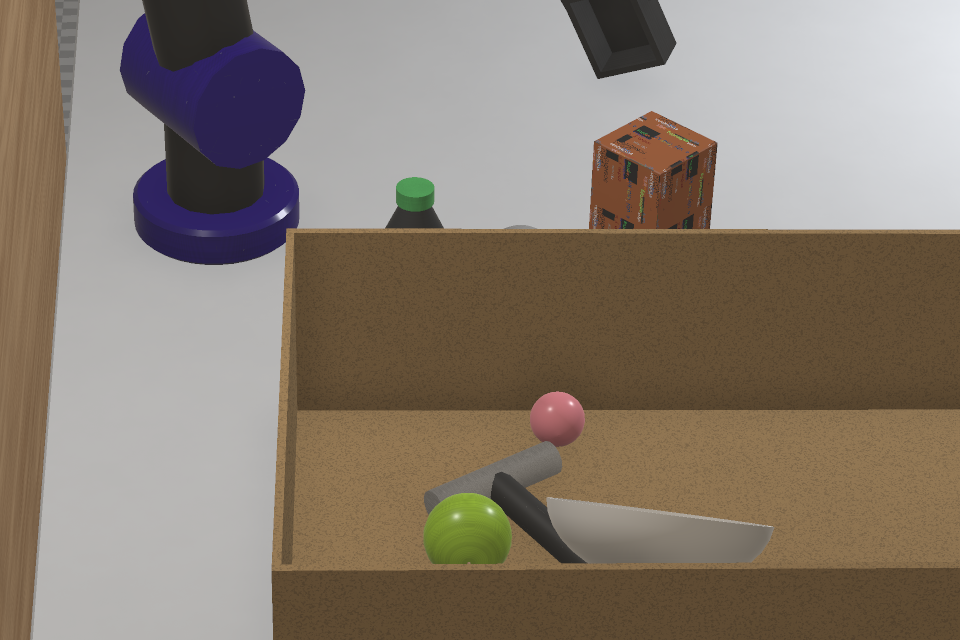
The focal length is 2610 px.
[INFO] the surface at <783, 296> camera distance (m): 2.02
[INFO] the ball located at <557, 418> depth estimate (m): 2.01
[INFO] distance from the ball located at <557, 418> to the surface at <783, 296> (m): 0.20
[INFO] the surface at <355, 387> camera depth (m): 2.06
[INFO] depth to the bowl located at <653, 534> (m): 1.77
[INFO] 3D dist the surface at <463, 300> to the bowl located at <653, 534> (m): 0.32
